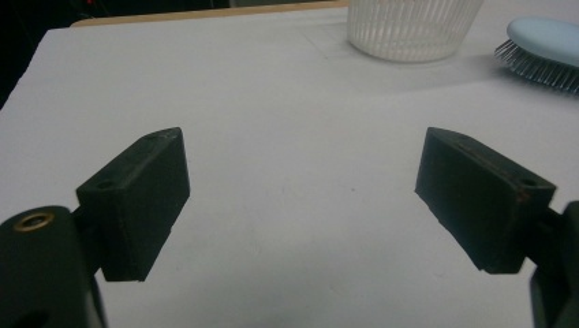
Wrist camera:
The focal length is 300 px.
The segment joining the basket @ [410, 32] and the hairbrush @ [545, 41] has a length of 12cm.
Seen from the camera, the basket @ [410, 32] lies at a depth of 28cm.
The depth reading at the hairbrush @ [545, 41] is 27cm.
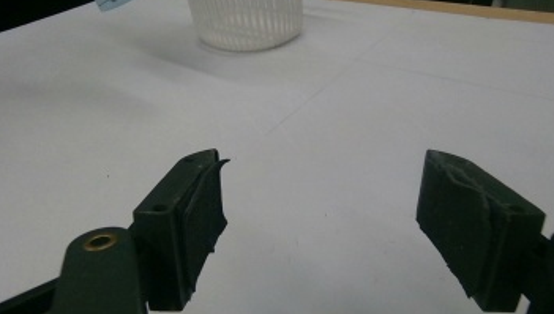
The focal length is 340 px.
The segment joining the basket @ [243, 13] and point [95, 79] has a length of 16cm.
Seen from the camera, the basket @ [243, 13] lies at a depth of 33cm.
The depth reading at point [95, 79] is 35cm.
